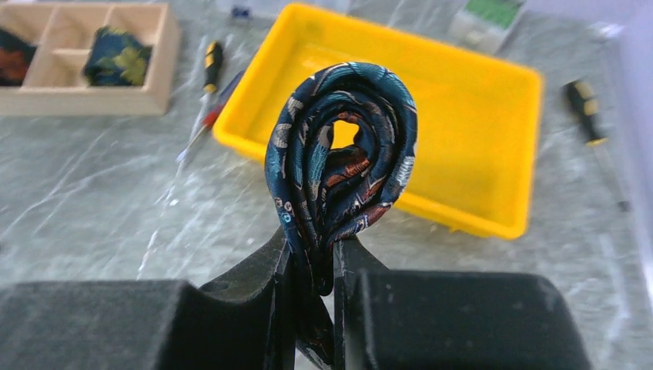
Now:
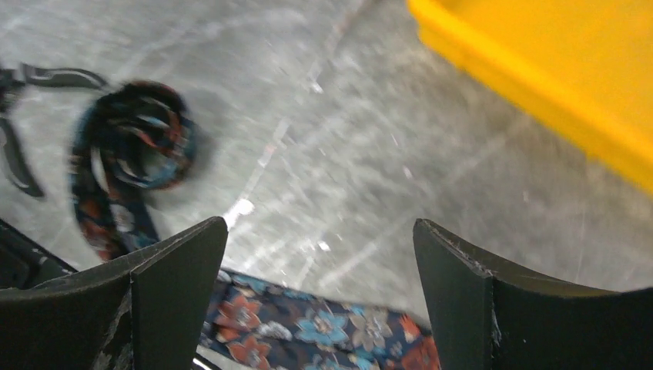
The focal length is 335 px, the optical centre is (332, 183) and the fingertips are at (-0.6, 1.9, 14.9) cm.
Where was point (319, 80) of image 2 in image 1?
[174, 197]
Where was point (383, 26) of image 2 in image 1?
[213, 152]
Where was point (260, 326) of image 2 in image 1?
out of view
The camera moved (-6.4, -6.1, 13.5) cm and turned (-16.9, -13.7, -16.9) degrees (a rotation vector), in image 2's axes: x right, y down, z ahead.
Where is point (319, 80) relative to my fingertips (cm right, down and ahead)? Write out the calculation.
Same point in image 1: (174, 197)
Lens distortion: small
With the camera's turn undone = (174, 197) rotated by (16.9, 13.7, 16.9) degrees = (275, 66)
Parallax in x = 275 - 319 = -44 px
Pixels from centre = 275 - 332 = -57 px
Depth = (focal length × move right - pixels from centre × move ahead) / parallax = (335 × (-6.4) - (-57) × 13.5) / (-44) = (-2144 - (-769.5)) / (-44) = -1374.5 / (-44) = 31.2 cm
Right of the camera = (x - centre x) × depth / focal length = (319 - 332) × 31.2 / 335 = -1.2 cm
Down from the camera = (y - centre y) × depth / focal length = (80 - 183) × 31.2 / 335 = -9.6 cm
From the fingertips = (right, down, depth) - fingertips = (-1.2, -9.6, 31.2) - (-0.6, 1.9, 14.9) = (-0.6, -11.5, 16.3) cm
Is that point where the fingertips would close? no
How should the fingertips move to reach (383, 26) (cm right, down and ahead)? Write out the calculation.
Same point in image 1: (213, 152)
Lens distortion: small
With the camera's turn undone = (213, 152) rotated by (16.9, 13.7, 16.9) degrees = (320, 28)
Parallax in x = 320 - 383 = -63 px
Pixels from centre = 320 - 332 = -12 px
Depth = (focal length × move right - pixels from centre × move ahead) / parallax = (335 × (-6.4) - (-12) × 13.5) / (-63) = (-2144 - (-162)) / (-63) = -1982 / (-63) = 31.5 cm
Right of the camera = (x - centre x) × depth / focal length = (383 - 332) × 31.5 / 335 = 4.8 cm
Down from the camera = (y - centre y) × depth / focal length = (26 - 183) × 31.5 / 335 = -14.8 cm
From the fingertips = (right, down, depth) - fingertips = (4.8, -14.8, 31.5) - (-0.6, 1.9, 14.9) = (5.4, -16.7, 16.6) cm
Is that point where the fingertips would close? no
